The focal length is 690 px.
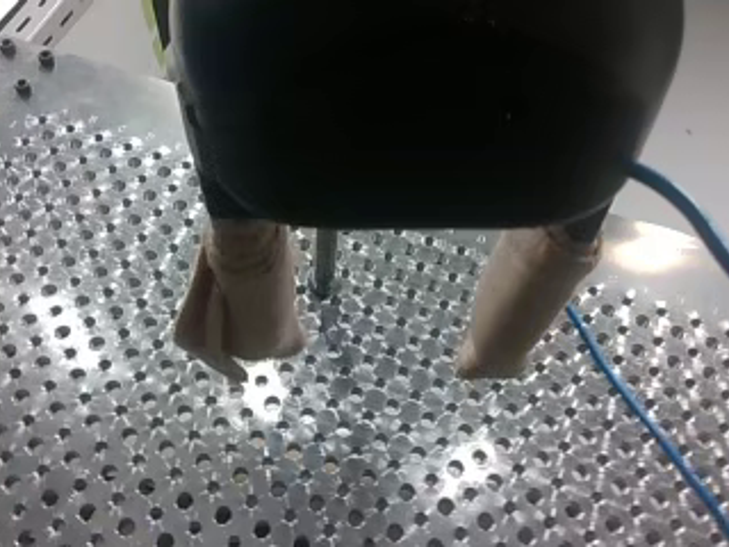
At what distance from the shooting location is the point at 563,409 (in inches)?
14.58

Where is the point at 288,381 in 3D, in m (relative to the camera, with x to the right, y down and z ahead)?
(-0.041, 0.058, 0.365)

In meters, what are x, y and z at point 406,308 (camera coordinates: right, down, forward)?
(0.024, 0.020, 0.395)

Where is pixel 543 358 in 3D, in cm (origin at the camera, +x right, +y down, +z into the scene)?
(9.9, 4.7, 38.5)

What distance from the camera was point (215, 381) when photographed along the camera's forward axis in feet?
1.19

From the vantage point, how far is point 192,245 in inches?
15.99

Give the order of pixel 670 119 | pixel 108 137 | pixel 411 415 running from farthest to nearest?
pixel 670 119, pixel 108 137, pixel 411 415

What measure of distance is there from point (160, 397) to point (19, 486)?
76mm

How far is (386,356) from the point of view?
0.38 m

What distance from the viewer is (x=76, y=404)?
1.146ft

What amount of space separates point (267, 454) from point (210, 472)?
0.095 feet

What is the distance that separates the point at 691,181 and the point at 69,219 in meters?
1.24

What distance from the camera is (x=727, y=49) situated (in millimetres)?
1558

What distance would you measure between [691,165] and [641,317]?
1101mm

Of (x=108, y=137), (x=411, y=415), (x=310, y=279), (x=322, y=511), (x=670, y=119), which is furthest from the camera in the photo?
(x=670, y=119)

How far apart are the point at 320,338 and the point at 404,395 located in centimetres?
5.6

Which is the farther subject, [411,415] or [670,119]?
[670,119]

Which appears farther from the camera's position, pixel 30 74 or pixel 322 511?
pixel 30 74

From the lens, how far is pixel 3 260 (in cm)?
39.0

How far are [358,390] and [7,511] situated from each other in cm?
17.8

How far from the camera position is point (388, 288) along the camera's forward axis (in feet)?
1.31

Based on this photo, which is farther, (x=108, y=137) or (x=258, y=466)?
(x=108, y=137)

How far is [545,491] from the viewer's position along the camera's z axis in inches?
13.64
